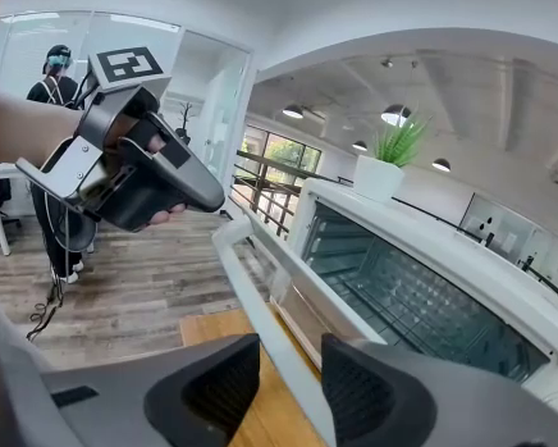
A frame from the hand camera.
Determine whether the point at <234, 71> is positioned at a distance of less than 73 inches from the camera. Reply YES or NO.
NO
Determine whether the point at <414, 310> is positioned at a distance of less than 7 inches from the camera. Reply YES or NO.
NO
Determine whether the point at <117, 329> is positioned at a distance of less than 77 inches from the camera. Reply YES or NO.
YES
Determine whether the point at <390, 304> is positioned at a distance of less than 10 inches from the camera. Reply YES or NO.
NO
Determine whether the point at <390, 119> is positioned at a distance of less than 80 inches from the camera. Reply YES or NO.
NO
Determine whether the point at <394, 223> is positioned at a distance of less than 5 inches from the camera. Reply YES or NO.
NO
